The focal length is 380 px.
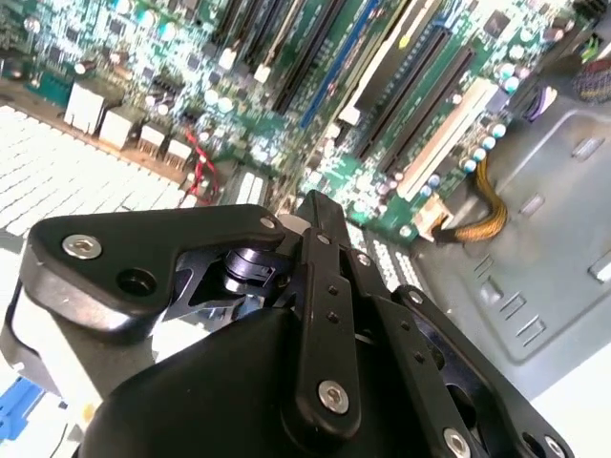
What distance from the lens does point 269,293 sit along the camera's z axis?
11.4cm

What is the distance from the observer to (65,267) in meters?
0.064

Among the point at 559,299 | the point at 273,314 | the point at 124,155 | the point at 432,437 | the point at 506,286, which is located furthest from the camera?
the point at 124,155

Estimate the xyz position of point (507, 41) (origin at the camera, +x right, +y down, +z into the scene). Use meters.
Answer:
(0.120, -0.111, 0.221)

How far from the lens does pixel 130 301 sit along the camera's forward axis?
6.5cm

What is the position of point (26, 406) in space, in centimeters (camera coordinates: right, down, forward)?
(-17.8, 11.5, 24.0)

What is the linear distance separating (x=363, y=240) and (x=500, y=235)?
0.280ft

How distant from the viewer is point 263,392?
2.59 inches

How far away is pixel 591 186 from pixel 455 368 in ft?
0.461

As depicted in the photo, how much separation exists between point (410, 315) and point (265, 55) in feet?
0.586

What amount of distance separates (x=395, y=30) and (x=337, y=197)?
0.417ft

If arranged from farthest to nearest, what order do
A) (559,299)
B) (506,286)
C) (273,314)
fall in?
1. (506,286)
2. (559,299)
3. (273,314)

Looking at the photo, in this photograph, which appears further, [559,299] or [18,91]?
[18,91]

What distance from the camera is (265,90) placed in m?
0.233

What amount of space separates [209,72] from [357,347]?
7.81 inches

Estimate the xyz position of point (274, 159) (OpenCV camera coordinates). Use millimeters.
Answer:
(-20, -46, 255)

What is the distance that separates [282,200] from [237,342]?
0.470 feet

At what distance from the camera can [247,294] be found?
0.110 meters

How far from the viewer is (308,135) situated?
21.7 centimetres

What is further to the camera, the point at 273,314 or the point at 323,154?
the point at 323,154

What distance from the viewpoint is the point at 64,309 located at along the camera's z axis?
0.212 feet

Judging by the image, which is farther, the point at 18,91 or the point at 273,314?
the point at 18,91

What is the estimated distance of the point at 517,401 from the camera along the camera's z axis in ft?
0.294
